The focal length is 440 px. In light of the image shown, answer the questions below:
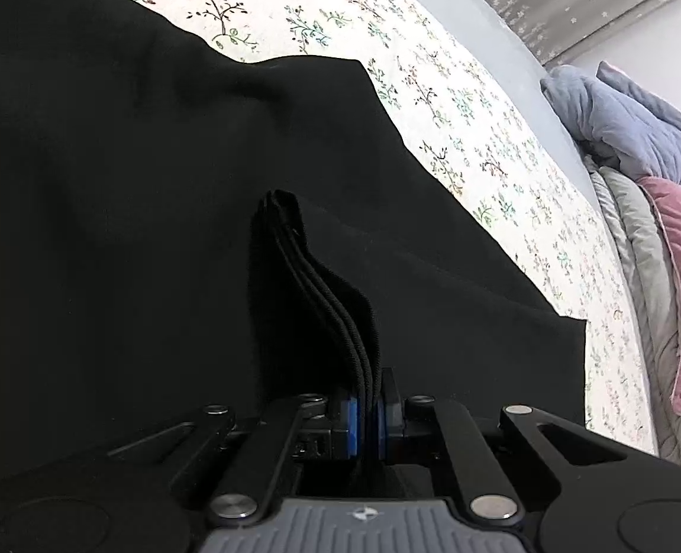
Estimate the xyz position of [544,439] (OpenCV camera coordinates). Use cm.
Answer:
(3.8, 3.1, 7.3)

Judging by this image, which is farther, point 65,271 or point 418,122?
point 418,122

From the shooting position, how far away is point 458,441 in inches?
2.99

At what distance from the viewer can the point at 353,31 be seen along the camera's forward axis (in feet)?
1.043

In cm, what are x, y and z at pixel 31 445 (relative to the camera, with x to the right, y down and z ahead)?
(-8.5, 4.5, 9.2)

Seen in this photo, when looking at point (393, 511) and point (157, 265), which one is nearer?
point (393, 511)

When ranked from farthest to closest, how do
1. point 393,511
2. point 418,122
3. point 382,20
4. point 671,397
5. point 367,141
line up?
point 671,397 → point 382,20 → point 418,122 → point 367,141 → point 393,511

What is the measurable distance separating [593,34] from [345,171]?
239.3 centimetres

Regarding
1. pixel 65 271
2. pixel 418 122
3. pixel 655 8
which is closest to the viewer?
pixel 65 271

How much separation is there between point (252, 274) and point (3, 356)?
0.092m

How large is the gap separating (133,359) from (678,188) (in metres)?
1.036

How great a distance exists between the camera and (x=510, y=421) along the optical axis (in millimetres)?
82

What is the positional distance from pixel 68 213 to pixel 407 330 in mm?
147

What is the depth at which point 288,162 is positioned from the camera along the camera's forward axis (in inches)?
7.48

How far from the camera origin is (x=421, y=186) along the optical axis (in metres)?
0.253

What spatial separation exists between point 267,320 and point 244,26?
7.32 inches

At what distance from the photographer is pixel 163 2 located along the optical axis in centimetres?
19.6

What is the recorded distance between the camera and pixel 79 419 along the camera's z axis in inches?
4.11

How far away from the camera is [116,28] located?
150 mm

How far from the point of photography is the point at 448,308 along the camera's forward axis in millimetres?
222

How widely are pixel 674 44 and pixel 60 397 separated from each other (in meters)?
2.428

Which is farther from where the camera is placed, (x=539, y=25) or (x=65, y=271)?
(x=539, y=25)

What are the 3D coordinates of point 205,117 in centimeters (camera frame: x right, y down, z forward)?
(-5.6, -6.5, 16.9)
